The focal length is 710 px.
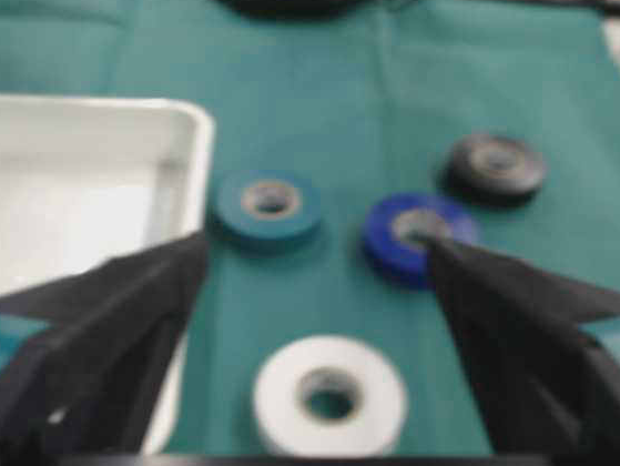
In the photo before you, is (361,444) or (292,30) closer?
(361,444)

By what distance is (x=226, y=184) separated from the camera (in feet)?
1.618

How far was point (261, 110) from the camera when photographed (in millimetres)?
598

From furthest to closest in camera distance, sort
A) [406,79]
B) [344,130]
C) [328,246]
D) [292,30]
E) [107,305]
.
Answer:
[292,30] → [406,79] → [344,130] → [328,246] → [107,305]

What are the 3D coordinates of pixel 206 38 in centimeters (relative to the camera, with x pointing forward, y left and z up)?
(68.6, 10.1, 19.1)

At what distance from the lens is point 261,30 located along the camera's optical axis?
0.706 m

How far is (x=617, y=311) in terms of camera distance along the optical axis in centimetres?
10.5

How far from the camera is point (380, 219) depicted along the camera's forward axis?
47.8 centimetres

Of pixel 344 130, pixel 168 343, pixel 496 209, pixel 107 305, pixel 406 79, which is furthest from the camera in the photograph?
pixel 406 79

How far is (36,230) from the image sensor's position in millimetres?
467

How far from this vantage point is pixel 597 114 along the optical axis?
629 millimetres

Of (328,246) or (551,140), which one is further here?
(551,140)

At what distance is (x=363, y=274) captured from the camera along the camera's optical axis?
0.462 metres

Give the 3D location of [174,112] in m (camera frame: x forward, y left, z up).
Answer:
(0.512, 0.099, 0.088)

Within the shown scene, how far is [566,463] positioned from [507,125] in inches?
21.28

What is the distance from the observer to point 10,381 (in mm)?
90

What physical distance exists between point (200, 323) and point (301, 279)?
72mm

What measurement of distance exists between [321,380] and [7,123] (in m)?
0.308

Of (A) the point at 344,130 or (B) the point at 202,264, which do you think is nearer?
(B) the point at 202,264

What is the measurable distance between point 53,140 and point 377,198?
24.6 cm

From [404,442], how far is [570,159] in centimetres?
30.9

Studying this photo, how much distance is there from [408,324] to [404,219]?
3.17 inches

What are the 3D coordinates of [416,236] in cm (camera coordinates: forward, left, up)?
(48.4, -7.3, -0.3)
